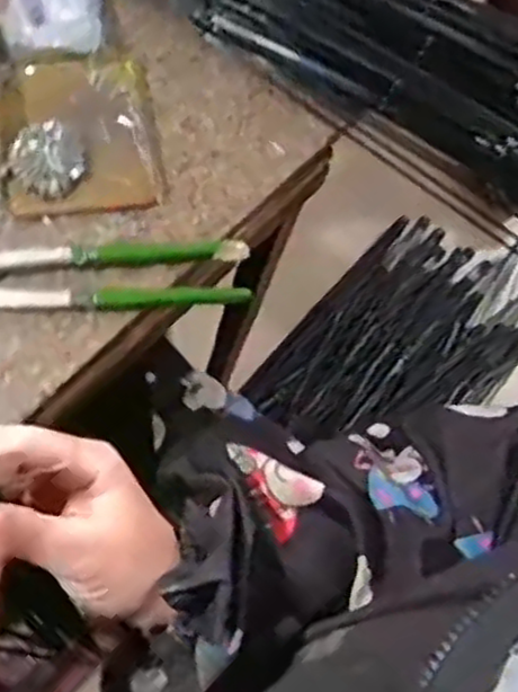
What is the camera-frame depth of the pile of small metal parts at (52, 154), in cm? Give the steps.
Opposite edges: (48, 119), (48, 201)
Real size across the view ≈ 5.2 cm
Size in the image = 201 - 119 = 82 px
Focal length ≈ 810 px
Distance from the camera = focal length · real size / size in the image = 810 · 5.2 / 82 = 51.4 cm
